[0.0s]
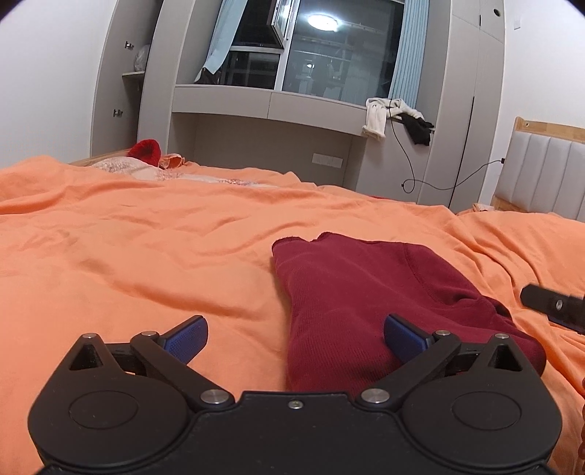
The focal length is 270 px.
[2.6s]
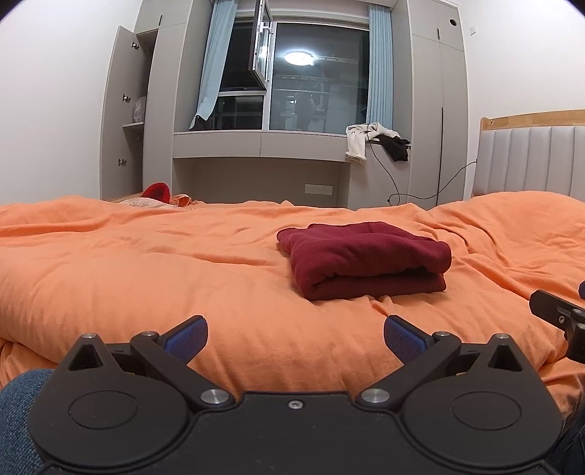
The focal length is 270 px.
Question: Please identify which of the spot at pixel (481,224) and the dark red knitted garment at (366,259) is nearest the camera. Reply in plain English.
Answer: Measured from the camera, the closer of the spot at pixel (481,224) and the dark red knitted garment at (366,259) is the dark red knitted garment at (366,259).

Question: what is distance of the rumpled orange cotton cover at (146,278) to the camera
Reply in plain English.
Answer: The estimated depth of the rumpled orange cotton cover at (146,278) from the camera is 0.9 feet.

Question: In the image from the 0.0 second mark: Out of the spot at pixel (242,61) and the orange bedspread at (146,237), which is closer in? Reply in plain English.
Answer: The spot at pixel (242,61) and the orange bedspread at (146,237) differ in depth, and the closer of them is the orange bedspread at (146,237).

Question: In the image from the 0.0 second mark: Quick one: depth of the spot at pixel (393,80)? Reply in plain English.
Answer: In camera coordinates, the spot at pixel (393,80) has a depth of 6.1 feet.

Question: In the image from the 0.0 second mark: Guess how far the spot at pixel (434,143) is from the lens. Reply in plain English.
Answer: As far as I can tell, the spot at pixel (434,143) is 5.4 feet from the camera.

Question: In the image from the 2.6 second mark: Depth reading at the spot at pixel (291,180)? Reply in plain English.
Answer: Measured from the camera, the spot at pixel (291,180) is 8.2 feet away.

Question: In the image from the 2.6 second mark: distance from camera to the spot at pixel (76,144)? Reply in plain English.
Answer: From the lens, the spot at pixel (76,144) is about 4.4 feet away.

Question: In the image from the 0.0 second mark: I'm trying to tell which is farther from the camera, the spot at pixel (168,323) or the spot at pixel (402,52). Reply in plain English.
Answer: Checking the spot at pixel (168,323) against the spot at pixel (402,52), the farther from the camera turns out to be the spot at pixel (402,52).

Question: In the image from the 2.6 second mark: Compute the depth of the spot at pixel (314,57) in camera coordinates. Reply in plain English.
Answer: Looking through the camera, the spot at pixel (314,57) is about 7.7 feet away.

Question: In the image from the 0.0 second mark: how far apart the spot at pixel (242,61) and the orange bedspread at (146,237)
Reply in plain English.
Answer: The direct distance between the spot at pixel (242,61) and the orange bedspread at (146,237) works out to 8.0 feet.

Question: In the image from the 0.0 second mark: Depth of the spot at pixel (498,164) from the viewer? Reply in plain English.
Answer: Relative to the camera, the spot at pixel (498,164) sits at a depth of 5.2 feet.

